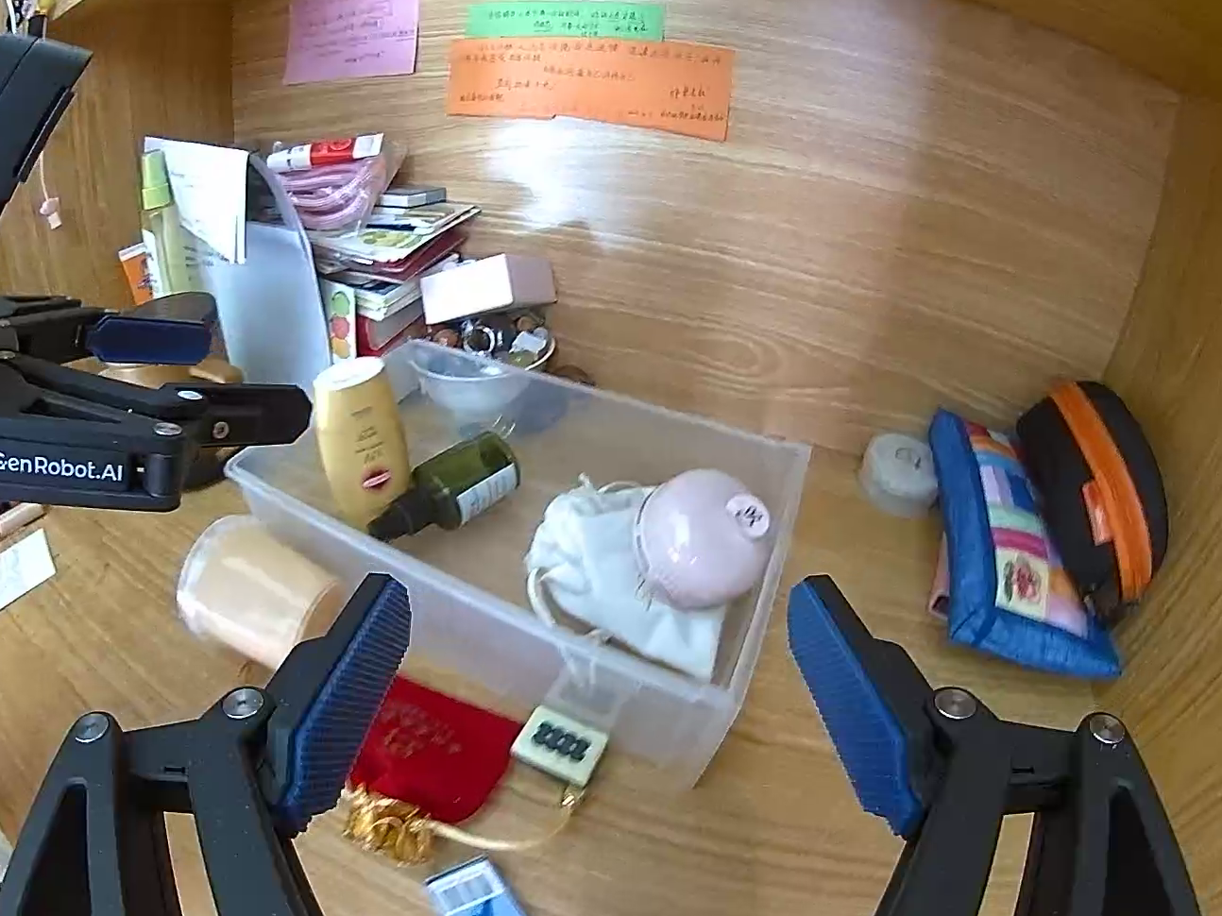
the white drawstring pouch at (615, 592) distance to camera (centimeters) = 25
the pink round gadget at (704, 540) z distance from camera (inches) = 9
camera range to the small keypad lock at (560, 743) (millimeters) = 211
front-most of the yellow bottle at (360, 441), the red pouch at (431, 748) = red pouch
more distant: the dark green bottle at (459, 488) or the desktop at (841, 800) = dark green bottle
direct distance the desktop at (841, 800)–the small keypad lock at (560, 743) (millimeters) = 127
